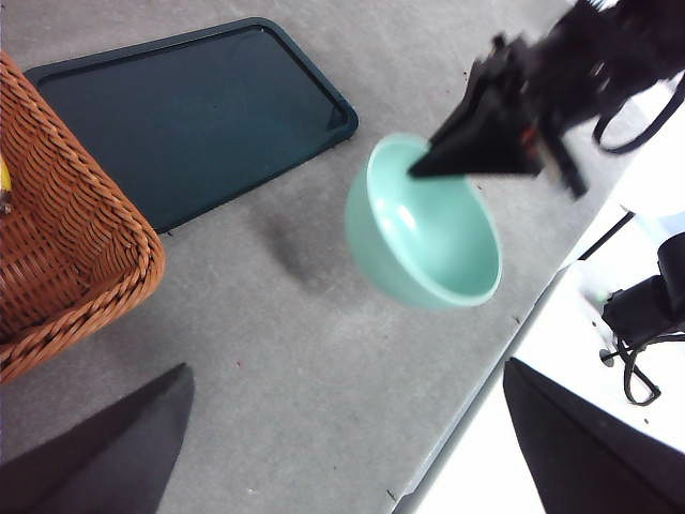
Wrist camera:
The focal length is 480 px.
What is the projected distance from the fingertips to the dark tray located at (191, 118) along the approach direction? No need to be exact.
Depth-wise, along the approach, the dark tray lies in front of the fingers by 33 cm.
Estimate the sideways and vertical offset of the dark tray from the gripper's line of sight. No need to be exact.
To line the gripper up with the dark tray, it should move 14 cm left and 4 cm up.
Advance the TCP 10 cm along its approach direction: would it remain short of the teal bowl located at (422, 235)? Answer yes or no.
yes
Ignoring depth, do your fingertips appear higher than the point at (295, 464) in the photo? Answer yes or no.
Yes.
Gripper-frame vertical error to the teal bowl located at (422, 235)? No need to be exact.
The TCP, moving up or down in the gripper's frame to center on the teal bowl located at (422, 235), needs to go 5 cm down.
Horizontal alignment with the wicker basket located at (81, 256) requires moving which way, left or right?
The side of the gripper that the wicker basket is on is the left.
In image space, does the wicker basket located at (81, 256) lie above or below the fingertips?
In the image, the wicker basket located at (81, 256) is above the fingertips.
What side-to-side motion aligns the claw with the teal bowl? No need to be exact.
In the left-right direction, the teal bowl is displaced from the claw by 6 cm right.
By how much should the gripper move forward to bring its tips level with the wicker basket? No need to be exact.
The approach depth from the fingertips to the wicker basket is about 18 cm.
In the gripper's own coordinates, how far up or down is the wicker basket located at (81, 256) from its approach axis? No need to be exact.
The TCP, moving up or down in gripper coordinates to center on the wicker basket located at (81, 256), needs to go 4 cm down.
